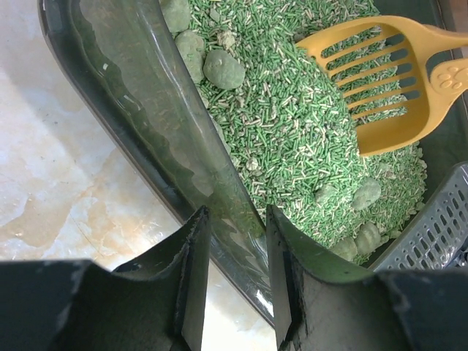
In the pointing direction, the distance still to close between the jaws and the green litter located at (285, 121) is 73 millimetres.
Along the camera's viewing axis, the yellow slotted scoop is 222 millimetres out.
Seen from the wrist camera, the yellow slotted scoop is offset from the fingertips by 113 millimetres to the right.
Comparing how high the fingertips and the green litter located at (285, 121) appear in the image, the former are lower.
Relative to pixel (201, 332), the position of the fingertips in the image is higher.
